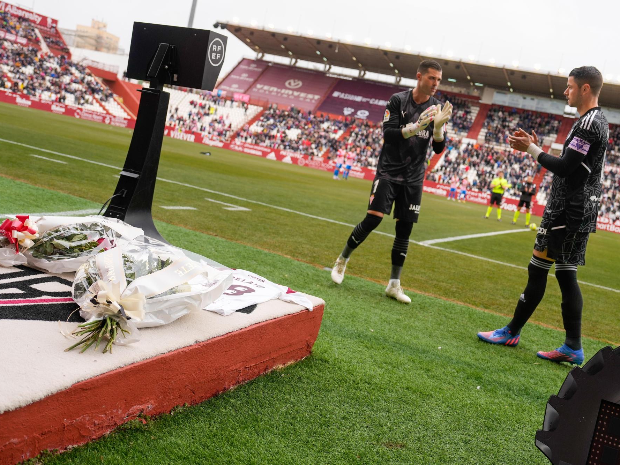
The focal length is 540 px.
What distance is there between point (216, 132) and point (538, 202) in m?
26.3

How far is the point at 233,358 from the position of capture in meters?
2.48

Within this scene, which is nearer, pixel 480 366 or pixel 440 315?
pixel 480 366

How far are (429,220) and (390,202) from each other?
9754mm

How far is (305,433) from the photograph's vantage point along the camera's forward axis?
2.25 meters

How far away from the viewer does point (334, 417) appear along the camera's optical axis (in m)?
2.45

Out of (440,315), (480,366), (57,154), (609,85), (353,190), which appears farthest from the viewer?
(609,85)

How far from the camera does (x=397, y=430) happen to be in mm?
2437

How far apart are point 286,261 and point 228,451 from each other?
150 inches

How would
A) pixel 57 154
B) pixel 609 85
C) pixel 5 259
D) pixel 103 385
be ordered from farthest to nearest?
pixel 609 85 → pixel 57 154 → pixel 5 259 → pixel 103 385

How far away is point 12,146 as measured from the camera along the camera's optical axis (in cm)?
1179

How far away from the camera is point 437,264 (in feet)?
25.2

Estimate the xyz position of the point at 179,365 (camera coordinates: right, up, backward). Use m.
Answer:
(-0.51, -0.52, -2.15)

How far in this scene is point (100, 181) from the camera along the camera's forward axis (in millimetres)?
9450

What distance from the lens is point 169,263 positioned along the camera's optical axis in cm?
260

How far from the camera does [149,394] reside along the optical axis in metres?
2.06

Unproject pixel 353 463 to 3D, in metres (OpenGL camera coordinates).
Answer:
(0.17, -0.89, -2.11)

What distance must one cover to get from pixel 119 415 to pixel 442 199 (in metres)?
26.9

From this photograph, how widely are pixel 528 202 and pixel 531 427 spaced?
17.6 metres

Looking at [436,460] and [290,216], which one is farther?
[290,216]

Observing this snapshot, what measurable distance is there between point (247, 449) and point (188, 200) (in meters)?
7.68

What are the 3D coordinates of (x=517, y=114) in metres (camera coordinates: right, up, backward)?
(17.35, 9.81, -45.09)

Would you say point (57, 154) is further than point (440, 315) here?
Yes
